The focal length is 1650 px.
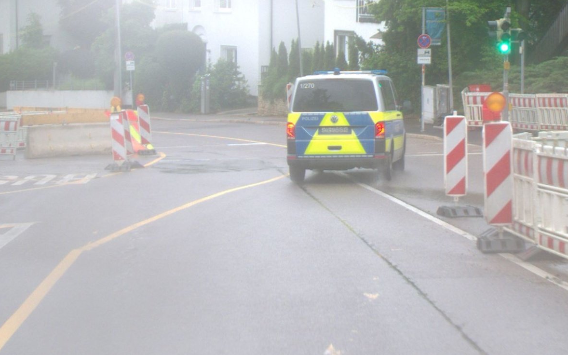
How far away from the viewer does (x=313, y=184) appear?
94.7ft

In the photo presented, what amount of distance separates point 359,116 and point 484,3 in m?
21.8

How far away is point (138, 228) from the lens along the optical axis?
1957 centimetres

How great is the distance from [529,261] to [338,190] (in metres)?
11.1

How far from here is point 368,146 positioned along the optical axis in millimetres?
28486

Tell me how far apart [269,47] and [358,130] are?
156ft

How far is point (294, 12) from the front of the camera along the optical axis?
2996 inches

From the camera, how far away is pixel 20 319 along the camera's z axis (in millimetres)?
11771

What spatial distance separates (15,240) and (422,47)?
41.2 meters

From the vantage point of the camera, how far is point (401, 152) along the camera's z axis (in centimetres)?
2895

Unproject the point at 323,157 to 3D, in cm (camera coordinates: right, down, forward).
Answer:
(69, -35, 2892)

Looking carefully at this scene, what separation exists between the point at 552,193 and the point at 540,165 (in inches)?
35.8

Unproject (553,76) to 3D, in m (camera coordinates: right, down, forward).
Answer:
(7.77, -2.88, 47.70)

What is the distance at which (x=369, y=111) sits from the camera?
28720 mm

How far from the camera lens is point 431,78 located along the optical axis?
5784cm

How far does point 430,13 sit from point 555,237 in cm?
3519

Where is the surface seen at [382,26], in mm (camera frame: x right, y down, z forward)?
(3957, -6028, 66156)

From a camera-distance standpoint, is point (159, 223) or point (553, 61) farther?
point (553, 61)

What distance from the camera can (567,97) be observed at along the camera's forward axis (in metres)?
43.2
